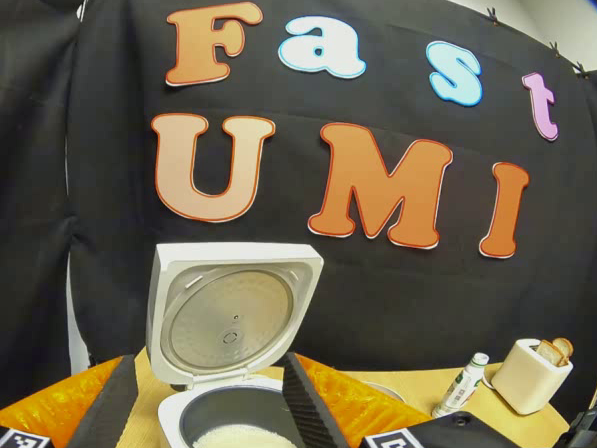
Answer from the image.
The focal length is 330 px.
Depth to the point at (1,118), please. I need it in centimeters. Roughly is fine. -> 47
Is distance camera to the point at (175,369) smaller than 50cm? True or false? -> True
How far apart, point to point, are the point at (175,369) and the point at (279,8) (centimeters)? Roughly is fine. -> 102
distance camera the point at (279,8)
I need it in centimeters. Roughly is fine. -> 74
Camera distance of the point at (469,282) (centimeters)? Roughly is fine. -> 85
